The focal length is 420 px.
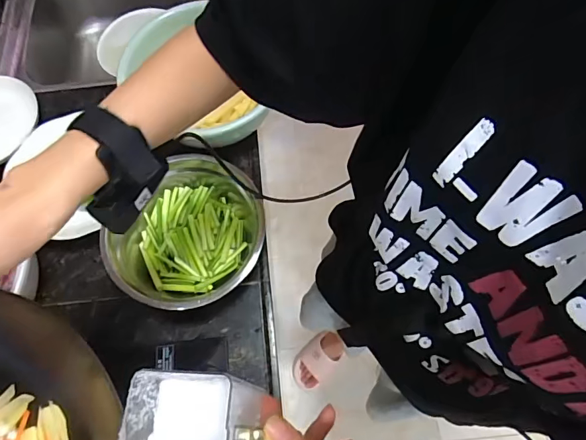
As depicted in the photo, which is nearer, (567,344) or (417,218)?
(567,344)

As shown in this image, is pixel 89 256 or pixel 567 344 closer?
pixel 567 344

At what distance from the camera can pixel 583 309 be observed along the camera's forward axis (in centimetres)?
23.7

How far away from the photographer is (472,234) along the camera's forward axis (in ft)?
0.92

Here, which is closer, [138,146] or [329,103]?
[138,146]

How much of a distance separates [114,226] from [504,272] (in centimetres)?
28.8

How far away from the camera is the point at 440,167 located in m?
0.28

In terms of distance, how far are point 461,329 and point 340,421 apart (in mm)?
962

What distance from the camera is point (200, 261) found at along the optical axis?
57.2 cm

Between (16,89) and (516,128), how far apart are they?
76.1 cm

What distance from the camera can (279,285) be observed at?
1.32 metres

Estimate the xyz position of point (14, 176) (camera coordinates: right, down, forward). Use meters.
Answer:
(-0.175, -0.027, 0.257)

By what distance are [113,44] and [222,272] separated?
62.9 centimetres

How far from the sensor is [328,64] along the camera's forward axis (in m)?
0.31

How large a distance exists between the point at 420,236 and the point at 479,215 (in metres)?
0.07

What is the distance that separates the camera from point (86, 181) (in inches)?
10.53

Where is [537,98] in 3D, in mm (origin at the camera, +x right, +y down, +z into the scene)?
(127, -64, 225)

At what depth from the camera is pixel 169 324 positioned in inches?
21.99

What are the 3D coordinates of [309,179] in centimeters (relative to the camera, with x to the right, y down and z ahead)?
(5.9, -14.6, 153.6)

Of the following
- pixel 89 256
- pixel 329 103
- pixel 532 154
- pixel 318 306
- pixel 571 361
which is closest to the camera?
pixel 532 154

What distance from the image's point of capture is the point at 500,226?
0.858ft

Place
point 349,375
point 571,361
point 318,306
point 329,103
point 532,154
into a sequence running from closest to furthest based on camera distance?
point 532,154 → point 571,361 → point 329,103 → point 318,306 → point 349,375

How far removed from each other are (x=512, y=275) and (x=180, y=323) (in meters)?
0.42
